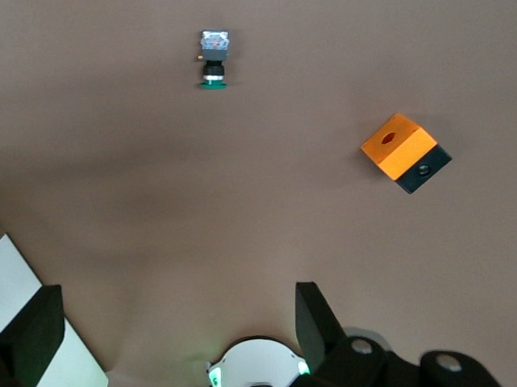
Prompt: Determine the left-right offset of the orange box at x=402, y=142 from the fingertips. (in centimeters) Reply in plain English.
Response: It's 26.6 cm to the right.

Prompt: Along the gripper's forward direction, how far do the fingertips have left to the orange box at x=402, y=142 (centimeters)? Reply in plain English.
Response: Still 34.4 cm.

